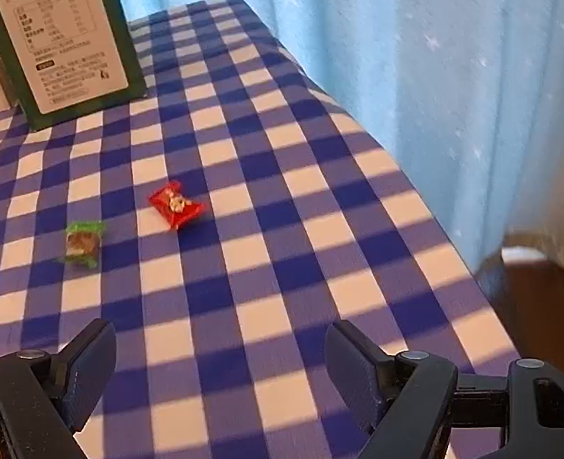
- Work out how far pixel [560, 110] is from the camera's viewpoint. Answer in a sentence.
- From the lens, pixel [560, 110] is about 93 centimeters away.
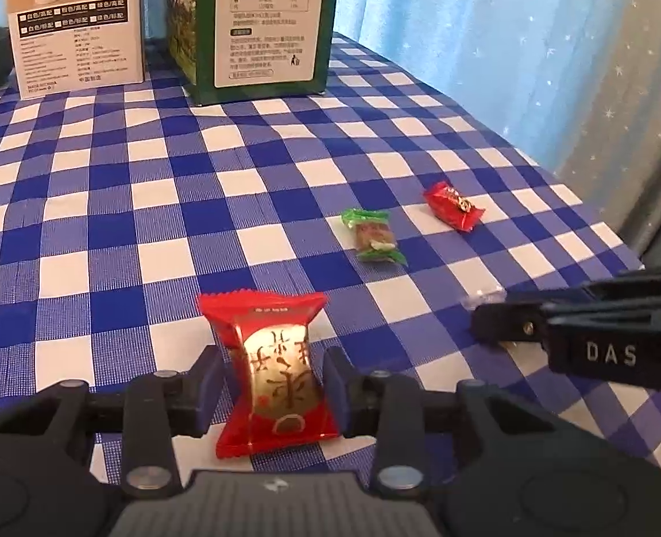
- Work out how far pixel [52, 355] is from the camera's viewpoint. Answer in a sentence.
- From the lens, pixel [52, 355] is about 16 centimeters away.
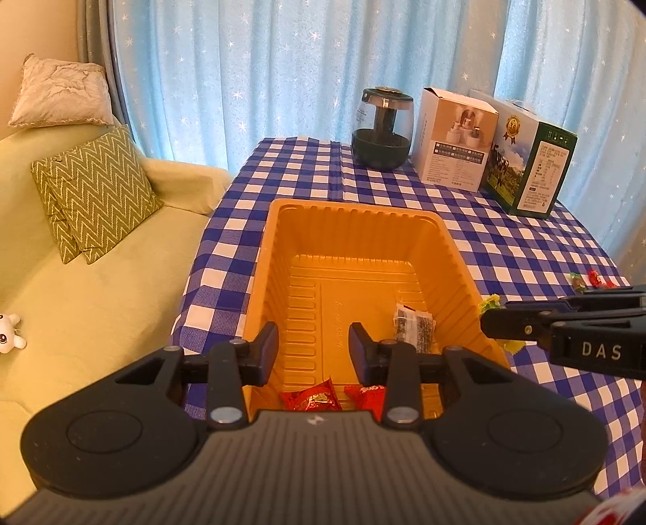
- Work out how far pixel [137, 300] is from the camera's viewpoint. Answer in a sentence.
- From the lens, pixel [137, 300] is about 72 centimeters away.
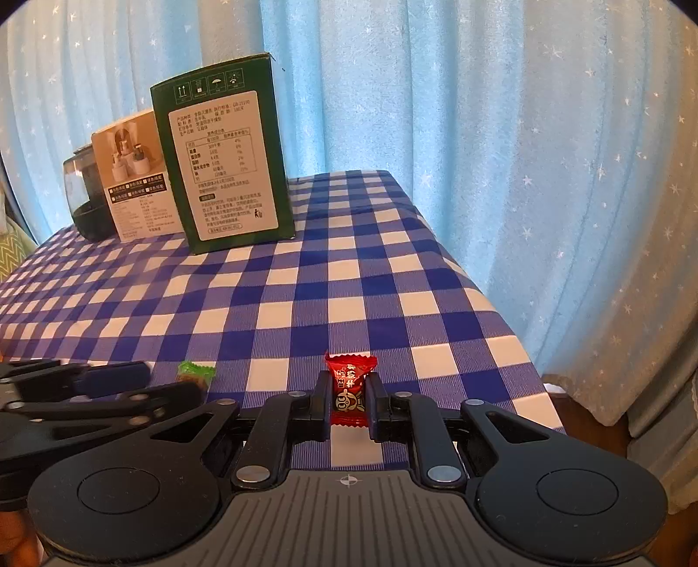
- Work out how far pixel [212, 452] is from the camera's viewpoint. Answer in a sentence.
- From the lens, pixel [212, 452] is about 7 centimeters away.
